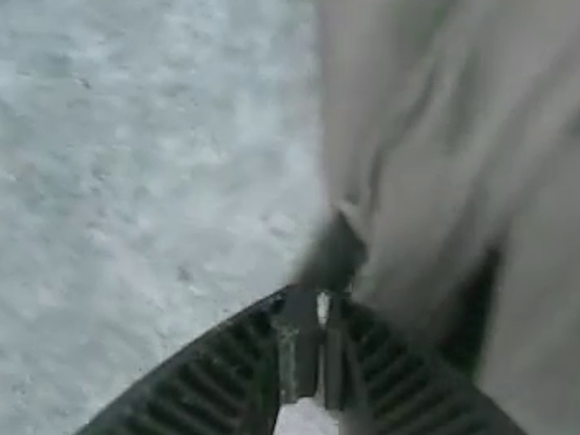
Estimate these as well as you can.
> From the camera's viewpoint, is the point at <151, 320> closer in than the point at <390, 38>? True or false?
false
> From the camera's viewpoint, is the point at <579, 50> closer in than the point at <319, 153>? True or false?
true
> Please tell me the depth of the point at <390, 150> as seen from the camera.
13.9 centimeters
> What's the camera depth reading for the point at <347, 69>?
13.6 centimeters
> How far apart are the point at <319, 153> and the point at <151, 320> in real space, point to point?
5.9 centimeters
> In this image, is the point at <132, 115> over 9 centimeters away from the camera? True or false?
true
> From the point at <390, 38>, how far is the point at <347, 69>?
1.0 centimeters
